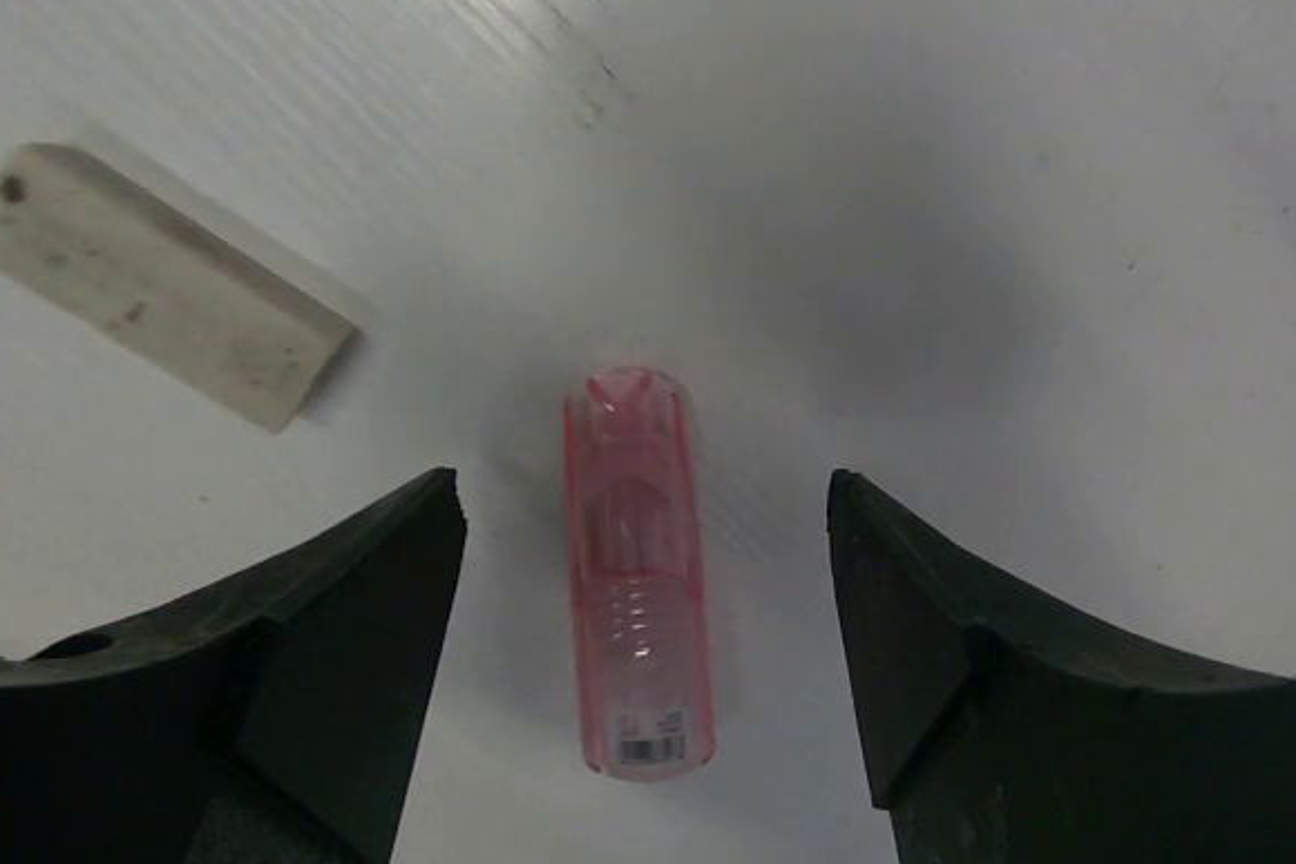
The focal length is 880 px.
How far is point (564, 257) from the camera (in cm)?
14.9
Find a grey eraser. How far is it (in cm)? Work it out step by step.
Location: (79, 233)
Edges: (121, 344), (193, 224)
Span in pixels = sqrt((193 - 121)^2 + (344 - 224)^2) = 140 px
Real span ≈ 2.3 cm
Depth = focal length * real span / span in pixels = 880 * 2.3 / 140 = 14.5 cm
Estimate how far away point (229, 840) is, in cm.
7.3
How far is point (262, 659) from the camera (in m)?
0.08
